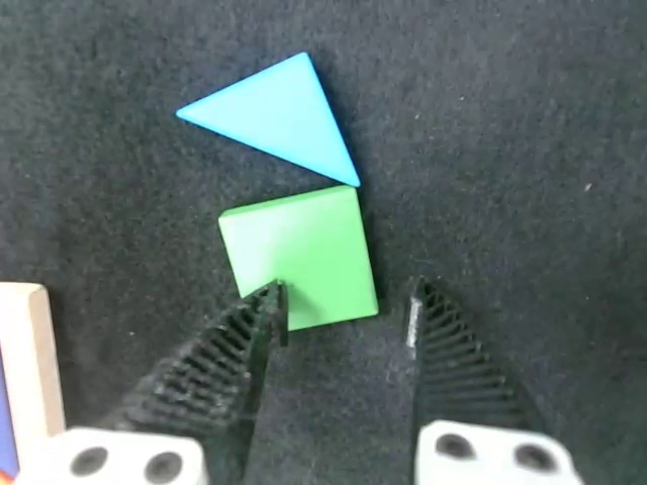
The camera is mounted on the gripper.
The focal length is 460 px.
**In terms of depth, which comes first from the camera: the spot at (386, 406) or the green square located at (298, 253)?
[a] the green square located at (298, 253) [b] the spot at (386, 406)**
a

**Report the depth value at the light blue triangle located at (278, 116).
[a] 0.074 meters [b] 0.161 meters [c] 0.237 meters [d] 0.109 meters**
d

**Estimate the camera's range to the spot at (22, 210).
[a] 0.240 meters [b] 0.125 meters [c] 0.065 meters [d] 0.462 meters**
b

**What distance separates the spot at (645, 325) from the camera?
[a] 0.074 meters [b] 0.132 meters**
b

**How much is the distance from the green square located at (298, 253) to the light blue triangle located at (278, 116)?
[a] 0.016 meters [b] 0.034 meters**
b

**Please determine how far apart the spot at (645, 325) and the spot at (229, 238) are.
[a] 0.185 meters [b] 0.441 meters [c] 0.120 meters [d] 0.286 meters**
c

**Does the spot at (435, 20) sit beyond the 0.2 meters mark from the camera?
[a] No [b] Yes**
a

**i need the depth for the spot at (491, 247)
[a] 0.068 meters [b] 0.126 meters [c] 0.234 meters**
b

